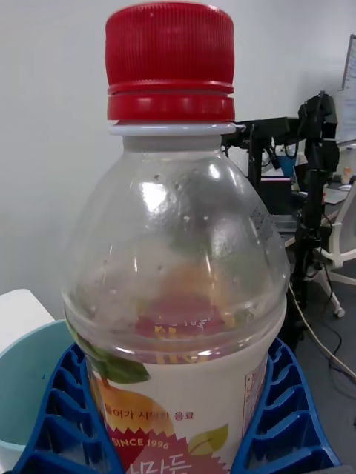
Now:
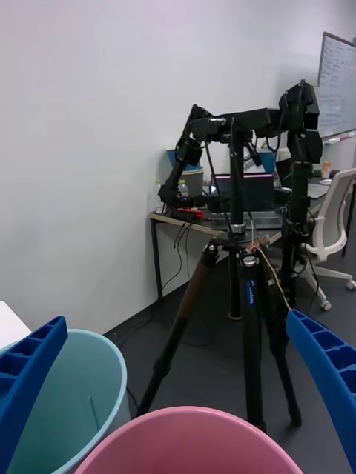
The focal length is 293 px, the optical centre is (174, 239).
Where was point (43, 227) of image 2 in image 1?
[65, 222]
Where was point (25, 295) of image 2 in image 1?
[45, 286]
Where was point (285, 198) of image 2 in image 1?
[301, 202]
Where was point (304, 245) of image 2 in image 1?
[319, 250]
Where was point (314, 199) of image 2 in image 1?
[332, 205]
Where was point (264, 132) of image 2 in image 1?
[283, 139]
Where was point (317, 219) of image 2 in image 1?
[334, 225]
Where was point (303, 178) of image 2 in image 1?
[319, 185]
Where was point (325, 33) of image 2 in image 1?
[352, 36]
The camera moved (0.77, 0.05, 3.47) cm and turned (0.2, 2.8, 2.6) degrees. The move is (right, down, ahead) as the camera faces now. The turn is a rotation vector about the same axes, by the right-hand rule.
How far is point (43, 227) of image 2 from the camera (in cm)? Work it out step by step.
In image 1: (65, 222)
Lens distortion: small
Without the rotation = (65, 222) rotated by (-0.2, -2.8, -2.6) degrees = (48, 228)
Parallax in x = 48 − 43 = 5 px, too small to triangulate
Estimated depth ≈ 138.3 cm
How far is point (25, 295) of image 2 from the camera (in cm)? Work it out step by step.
In image 1: (45, 286)
Lens distortion: small
Without the rotation = (45, 286) rotated by (-0.2, -2.8, -2.6) degrees = (30, 294)
Parallax in x = 30 − 25 = 5 px, too small to triangulate
Estimated depth ≈ 139.6 cm
